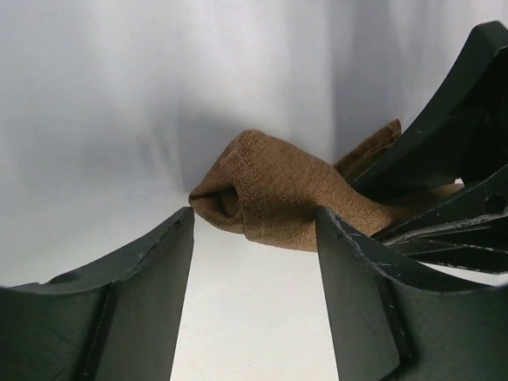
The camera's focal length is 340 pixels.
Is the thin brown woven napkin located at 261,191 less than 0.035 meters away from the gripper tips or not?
Yes.
